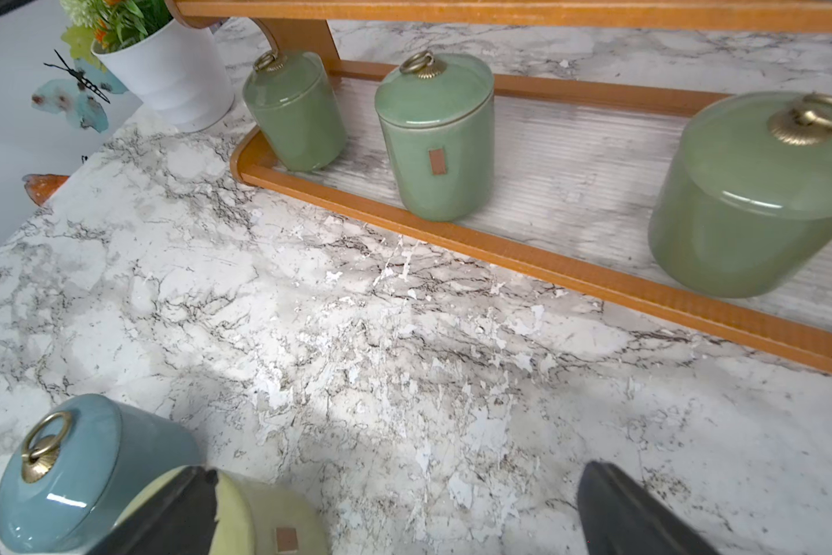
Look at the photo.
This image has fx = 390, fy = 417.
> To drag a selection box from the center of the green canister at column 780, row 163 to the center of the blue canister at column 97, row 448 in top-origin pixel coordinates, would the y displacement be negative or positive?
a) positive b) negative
a
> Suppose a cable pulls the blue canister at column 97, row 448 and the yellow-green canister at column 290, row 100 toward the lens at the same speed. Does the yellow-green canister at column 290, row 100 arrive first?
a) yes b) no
b
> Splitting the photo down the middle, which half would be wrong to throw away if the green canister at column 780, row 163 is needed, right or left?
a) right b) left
a
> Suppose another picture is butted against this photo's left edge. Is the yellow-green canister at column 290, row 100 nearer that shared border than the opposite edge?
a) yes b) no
a
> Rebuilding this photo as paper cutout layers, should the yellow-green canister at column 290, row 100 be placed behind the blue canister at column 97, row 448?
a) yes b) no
a
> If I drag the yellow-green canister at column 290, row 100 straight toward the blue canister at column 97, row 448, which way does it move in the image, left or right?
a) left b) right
a
